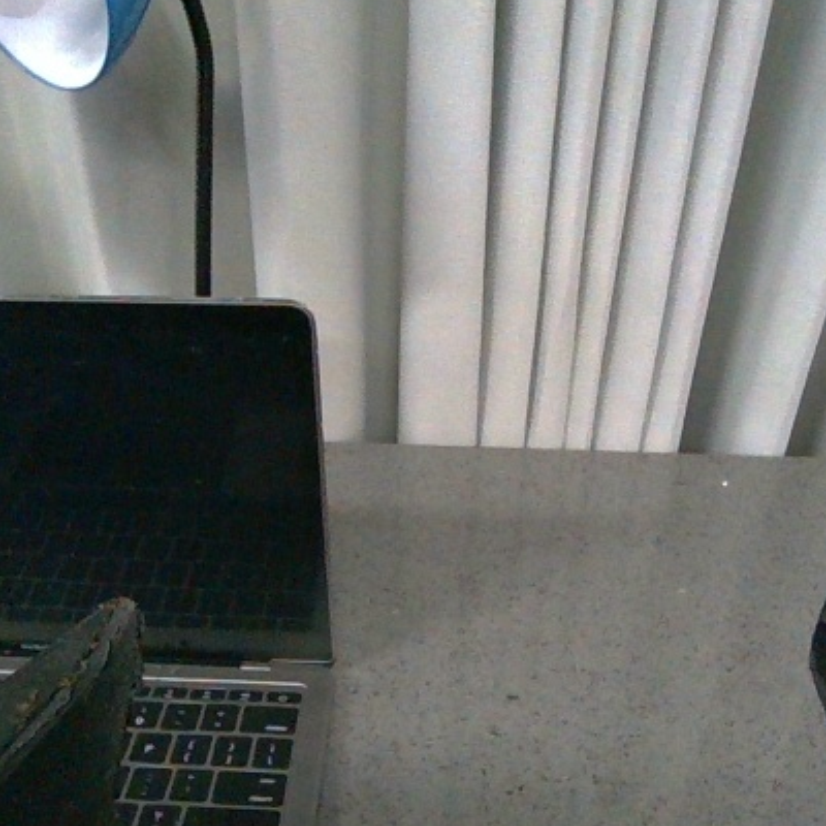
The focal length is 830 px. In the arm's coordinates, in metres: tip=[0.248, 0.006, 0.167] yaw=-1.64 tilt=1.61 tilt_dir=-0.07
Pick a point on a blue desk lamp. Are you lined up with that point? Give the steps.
Blue desk lamp: at (60, 1)
Spot straight below the gripper: below the picture
Gap right in the picture ≈ -0.159 m
Gap up in the picture ≈ 0.336 m
Picture right, in the arm's axes = (cos(yaw), sin(yaw)) = (cos(-1.64), sin(-1.64)) = (-0.069, -0.998)
Picture up, in the arm's axes = (-sin(yaw), cos(yaw)) = (0.998, -0.069)
Move = gap right * picture right + gap up * picture up = -0.159 * (-0.069, -0.998) + 0.336 * (0.998, -0.069) = (0.346, 0.135) m
New position = tip + move = (0.248, 0.006) + (0.346, 0.135) = (0.594, 0.141) m
Length of the move = sqrt(0.346^2 + 0.135^2) = 0.371 m
Lined up (within 0.02 m)? 0.371 >= 0.02, so no
